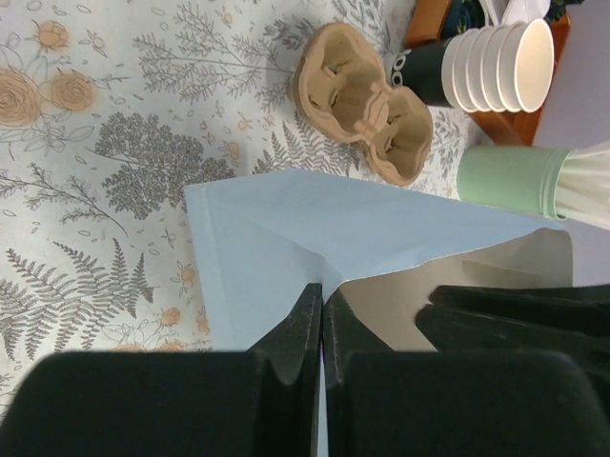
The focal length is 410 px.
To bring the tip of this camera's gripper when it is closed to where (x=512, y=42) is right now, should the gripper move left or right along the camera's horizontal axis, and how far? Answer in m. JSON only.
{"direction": "right", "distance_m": 0.192}

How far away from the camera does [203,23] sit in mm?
372

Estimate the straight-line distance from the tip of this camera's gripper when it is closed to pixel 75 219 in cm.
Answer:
27.3

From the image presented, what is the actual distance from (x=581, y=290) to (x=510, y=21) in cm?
47.9

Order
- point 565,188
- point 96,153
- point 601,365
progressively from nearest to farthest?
point 601,365
point 96,153
point 565,188

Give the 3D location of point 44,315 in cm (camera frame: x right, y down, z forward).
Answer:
(-20.9, 7.0, 34.0)

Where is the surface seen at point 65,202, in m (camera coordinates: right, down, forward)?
(-0.189, -0.021, 0.334)

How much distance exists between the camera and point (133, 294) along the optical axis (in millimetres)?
380

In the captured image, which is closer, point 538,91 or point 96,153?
point 96,153

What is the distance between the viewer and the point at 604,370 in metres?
0.13

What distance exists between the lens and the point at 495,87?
0.40 m

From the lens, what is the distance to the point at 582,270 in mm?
713

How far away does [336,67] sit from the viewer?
1.471ft

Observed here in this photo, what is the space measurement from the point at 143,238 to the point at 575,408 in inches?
15.11

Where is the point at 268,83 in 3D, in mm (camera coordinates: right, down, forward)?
(-37, -149, 423)

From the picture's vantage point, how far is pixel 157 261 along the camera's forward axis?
388mm

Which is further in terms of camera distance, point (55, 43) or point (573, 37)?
point (573, 37)

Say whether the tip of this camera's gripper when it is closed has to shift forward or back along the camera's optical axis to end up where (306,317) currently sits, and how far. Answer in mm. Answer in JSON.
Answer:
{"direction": "back", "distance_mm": 44}

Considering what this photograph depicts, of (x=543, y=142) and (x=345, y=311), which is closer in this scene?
(x=345, y=311)

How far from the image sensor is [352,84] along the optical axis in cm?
46.0

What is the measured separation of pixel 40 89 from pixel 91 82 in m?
0.04

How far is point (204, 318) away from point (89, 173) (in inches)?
6.98

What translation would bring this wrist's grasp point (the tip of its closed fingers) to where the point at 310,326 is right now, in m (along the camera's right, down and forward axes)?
(-0.006, 0.003, -0.051)

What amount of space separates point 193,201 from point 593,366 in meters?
0.33

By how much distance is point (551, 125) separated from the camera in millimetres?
749

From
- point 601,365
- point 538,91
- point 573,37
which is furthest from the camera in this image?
point 573,37
